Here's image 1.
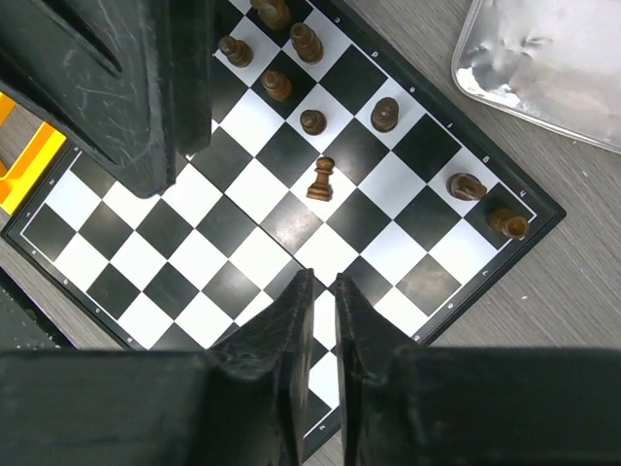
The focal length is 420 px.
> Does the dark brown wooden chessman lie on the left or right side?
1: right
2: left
1
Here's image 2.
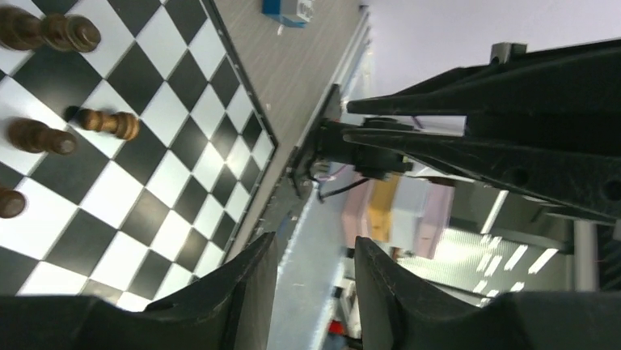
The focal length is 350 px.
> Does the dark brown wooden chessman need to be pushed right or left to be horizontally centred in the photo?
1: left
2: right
2
